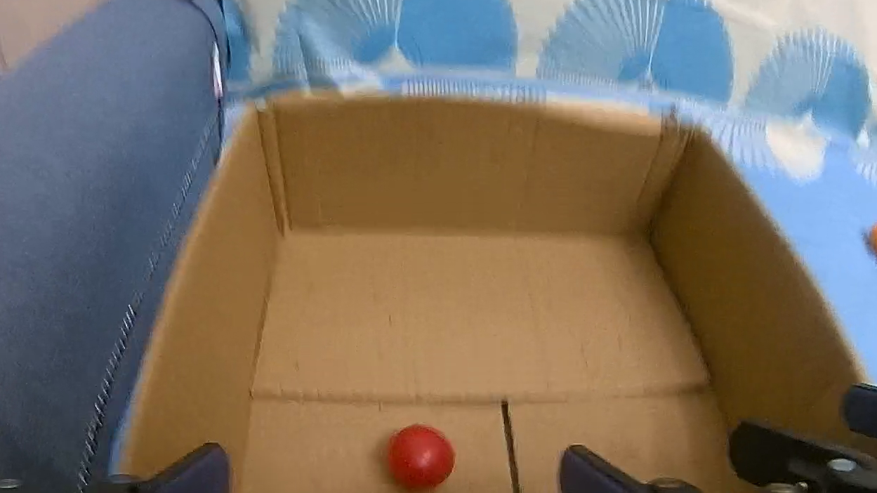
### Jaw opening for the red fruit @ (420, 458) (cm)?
3.0

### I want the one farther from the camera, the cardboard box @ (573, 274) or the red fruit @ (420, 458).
cardboard box

